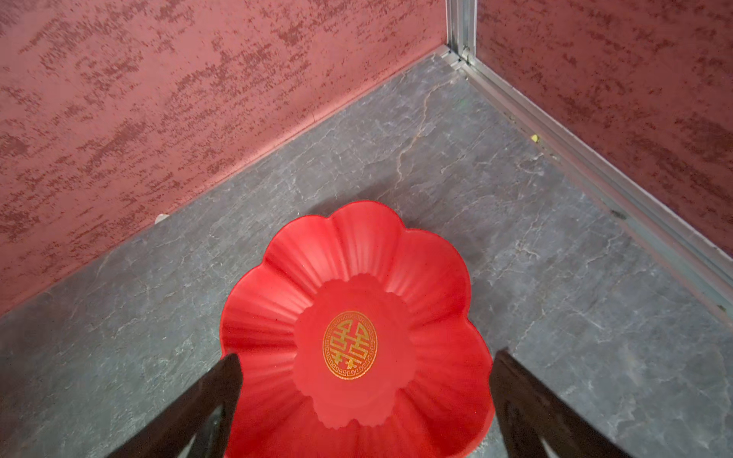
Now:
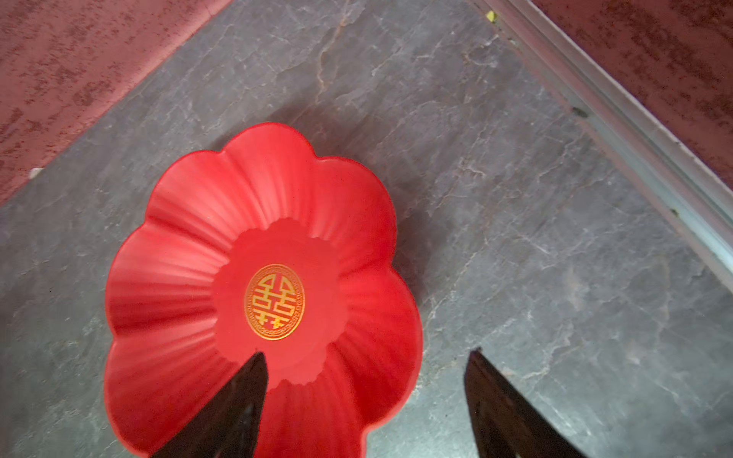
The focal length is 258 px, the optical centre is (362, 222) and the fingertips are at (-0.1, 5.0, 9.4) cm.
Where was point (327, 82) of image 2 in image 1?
[405, 174]
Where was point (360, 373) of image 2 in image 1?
[429, 418]
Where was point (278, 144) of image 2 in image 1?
[373, 216]
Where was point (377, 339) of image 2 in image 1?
[448, 387]
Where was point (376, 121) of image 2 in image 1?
[444, 205]
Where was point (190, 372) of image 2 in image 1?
[268, 400]
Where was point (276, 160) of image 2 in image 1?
[368, 228]
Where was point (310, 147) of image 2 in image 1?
[400, 221]
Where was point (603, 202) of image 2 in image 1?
[649, 289]
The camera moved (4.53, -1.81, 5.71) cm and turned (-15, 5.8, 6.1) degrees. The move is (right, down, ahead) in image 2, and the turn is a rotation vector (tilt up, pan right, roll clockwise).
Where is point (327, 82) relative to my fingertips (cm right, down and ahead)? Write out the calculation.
In image 1: (405, 174)
Lens distortion: small
With the camera's turn undone = (405, 174) rotated by (15, -5.8, -6.1) degrees = (372, 96)
Shift in x = 372 − 327 = 45 px
Pixels from centre = 372 − 362 = 10 px
Depth = (focal length × move right − pixels from centre × move ahead) / shift = (258 × 4.53 − 10 × 5.71) / 45 = (1168.74 − 57.1) / 45 = 1111.64 / 45 = 24.7 cm
Right of the camera ≈ -3.3 cm
Down from the camera ≈ -12.6 cm
Offset = (right, down, depth) − fingertips = (-3.3, -12.6, 24.7) − (-0.1, 5.0, 9.4) = (-3.2, -17.6, 15.3) cm
If I closed now, would that point be between the fingertips? no
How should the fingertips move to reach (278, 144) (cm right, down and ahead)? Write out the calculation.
In image 1: (373, 216)
Lens distortion: small
With the camera's turn undone = (373, 216) rotated by (15, -5.8, -6.1) degrees = (342, 147)
Shift in x = 342 − 278 = 64 px
Pixels from centre = 342 − 362 = -20 px
Depth = (focal length × move right − pixels from centre × move ahead) / shift = (258 × 4.53 − (-20) × 5.71) / 64 = (1168.74 − (-114.2)) / 64 = 1282.94 / 64 = 20.0 cm
Right of the camera ≈ -6.5 cm
Down from the camera ≈ -5.6 cm
Offset = (right, down, depth) − fingertips = (-6.5, -5.6, 20.0) − (-0.1, 5.0, 9.4) = (-6.4, -10.6, 10.6) cm
If I closed now, would that point be between the fingertips? no
